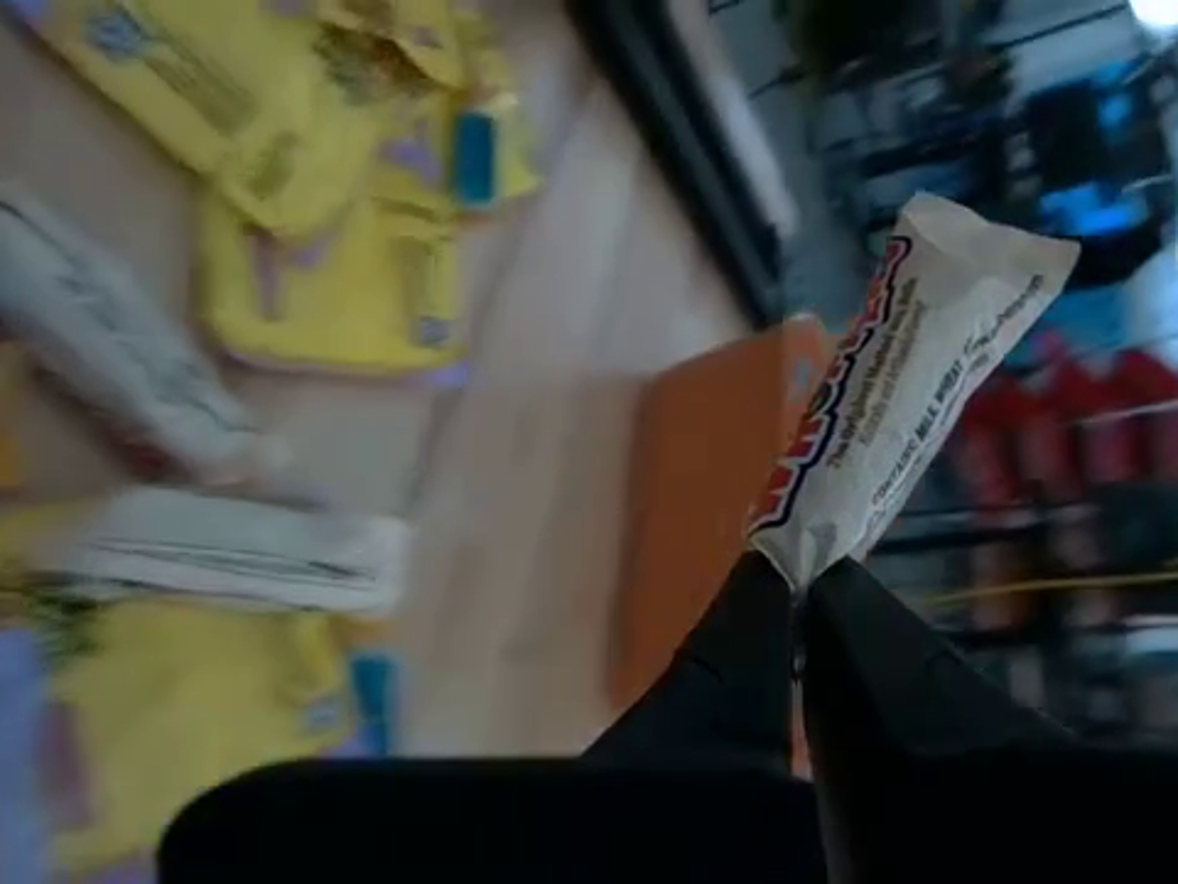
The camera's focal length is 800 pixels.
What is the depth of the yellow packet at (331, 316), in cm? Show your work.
Physical size ≈ 3.9 cm
Edge pixels: (331, 371), (333, 231)
Apparent size = √((333 - 331)² + (371 - 231)²) = 140 px
Depth = focal length · physical size / apparent size = 800 · 3.9 / 140 = 22.3 cm
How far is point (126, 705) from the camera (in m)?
0.15
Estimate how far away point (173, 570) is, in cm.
15.8
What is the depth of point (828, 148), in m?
4.55
